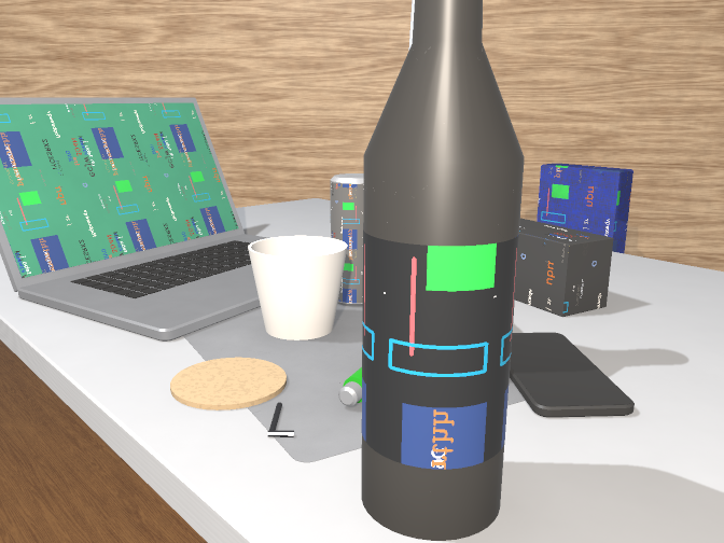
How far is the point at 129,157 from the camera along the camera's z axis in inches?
34.15

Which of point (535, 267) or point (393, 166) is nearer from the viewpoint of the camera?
point (393, 166)

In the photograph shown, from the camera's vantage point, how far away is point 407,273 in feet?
0.975

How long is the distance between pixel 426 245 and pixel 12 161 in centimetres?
62.9

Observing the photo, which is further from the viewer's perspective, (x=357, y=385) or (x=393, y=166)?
(x=357, y=385)

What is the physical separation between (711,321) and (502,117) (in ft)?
1.548

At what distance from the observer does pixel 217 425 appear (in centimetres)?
44.0

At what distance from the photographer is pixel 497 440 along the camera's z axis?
0.329 meters

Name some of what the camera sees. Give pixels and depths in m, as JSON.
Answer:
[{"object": "phone", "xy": [562, 378], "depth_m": 0.498}, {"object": "laptop", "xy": [110, 209], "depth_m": 0.823}, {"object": "box", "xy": [562, 268], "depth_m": 0.654}]

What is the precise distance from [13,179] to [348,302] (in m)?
0.406

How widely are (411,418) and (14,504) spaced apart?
1706mm

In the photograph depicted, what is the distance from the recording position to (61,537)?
1541 mm

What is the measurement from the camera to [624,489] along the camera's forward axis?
0.373 meters

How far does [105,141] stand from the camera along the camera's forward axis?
844 millimetres

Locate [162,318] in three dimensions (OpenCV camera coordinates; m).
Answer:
(-0.187, 0.044, 0.614)

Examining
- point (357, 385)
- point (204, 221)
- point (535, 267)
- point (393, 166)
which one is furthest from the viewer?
point (204, 221)

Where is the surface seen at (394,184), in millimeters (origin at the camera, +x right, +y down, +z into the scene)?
(15, -38, 291)

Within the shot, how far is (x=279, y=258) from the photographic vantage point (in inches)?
22.13
